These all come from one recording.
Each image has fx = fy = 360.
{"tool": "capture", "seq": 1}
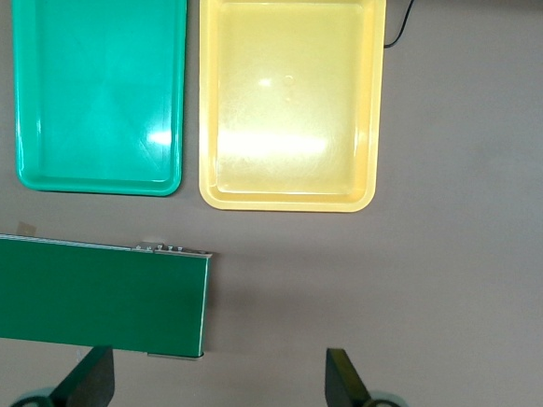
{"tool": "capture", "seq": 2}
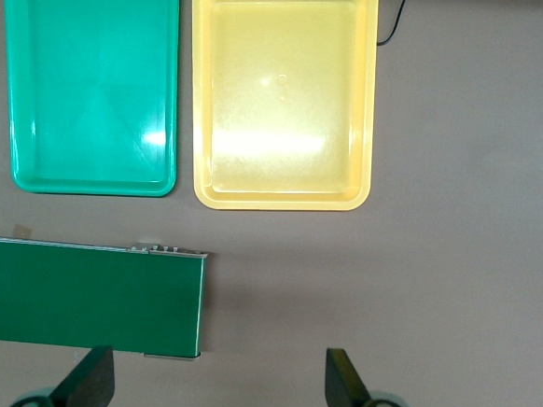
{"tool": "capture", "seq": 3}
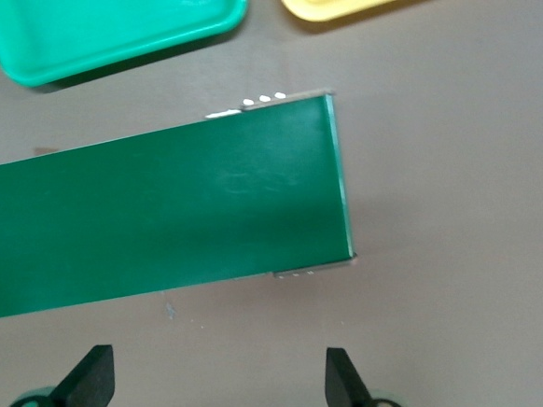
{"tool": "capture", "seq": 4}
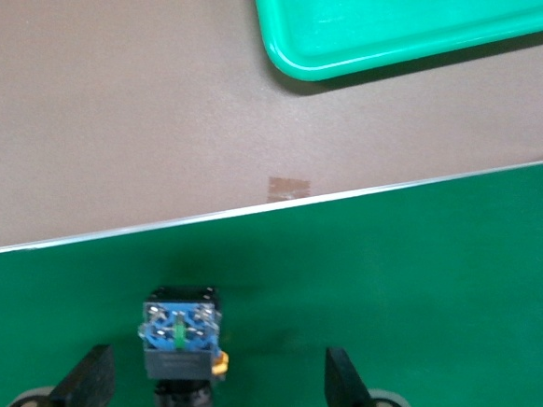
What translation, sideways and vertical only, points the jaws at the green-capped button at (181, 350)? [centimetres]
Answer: left 1.8 cm; up 0.5 cm
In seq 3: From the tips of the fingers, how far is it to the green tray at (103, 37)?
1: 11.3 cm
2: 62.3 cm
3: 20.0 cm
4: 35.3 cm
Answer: 4
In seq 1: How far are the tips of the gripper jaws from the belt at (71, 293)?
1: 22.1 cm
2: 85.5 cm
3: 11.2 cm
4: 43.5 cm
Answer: 4
